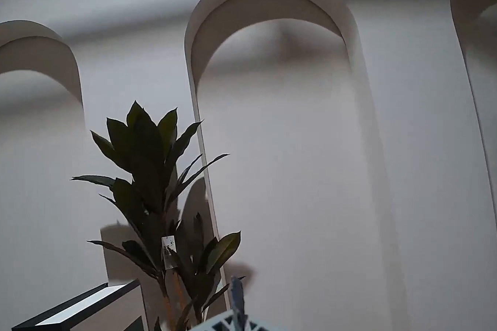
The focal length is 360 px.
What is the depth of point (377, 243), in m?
1.729
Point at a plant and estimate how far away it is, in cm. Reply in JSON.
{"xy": [145, 147], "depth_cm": 124.4}
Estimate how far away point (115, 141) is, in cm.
121.3
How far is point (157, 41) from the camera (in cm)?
154.9
